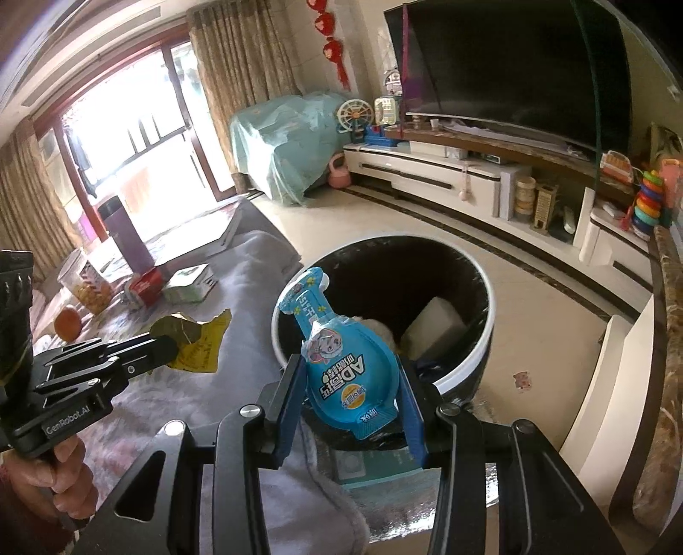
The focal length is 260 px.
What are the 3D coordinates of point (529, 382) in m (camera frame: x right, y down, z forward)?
(0.499, 0.243, 0.561)

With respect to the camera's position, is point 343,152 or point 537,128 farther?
point 343,152

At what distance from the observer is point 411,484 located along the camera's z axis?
1.035ft

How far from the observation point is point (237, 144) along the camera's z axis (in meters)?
1.858

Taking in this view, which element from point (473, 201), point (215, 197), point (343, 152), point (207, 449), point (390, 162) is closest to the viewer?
point (207, 449)

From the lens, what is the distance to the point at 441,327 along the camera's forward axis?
0.265 metres

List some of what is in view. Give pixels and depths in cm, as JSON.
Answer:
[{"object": "purple flask", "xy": [124, 235], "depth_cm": 39.2}, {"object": "blue bottle-shaped pouch", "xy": [342, 367], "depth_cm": 10.9}, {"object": "bin", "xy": [483, 354], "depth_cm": 16.5}]

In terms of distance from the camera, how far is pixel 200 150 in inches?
77.18

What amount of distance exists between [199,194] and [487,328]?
353.1cm

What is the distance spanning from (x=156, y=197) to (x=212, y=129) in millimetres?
1580

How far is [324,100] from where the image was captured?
150.6 centimetres

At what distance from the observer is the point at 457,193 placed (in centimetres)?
107.0

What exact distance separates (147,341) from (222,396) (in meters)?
0.100

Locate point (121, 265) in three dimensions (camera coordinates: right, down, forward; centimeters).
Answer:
(-67.0, -8.4, 56.6)

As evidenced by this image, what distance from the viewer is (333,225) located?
1420 mm

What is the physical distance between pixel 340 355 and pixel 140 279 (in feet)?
1.331

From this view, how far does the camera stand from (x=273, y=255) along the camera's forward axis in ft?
1.367

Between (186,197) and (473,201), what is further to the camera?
(186,197)
